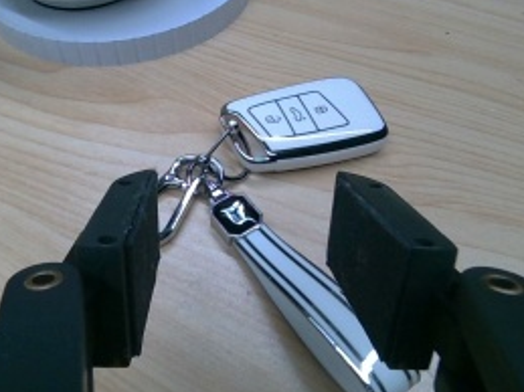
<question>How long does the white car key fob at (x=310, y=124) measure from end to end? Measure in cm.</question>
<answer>6.4</answer>
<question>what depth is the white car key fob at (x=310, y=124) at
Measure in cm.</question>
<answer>18.4</answer>
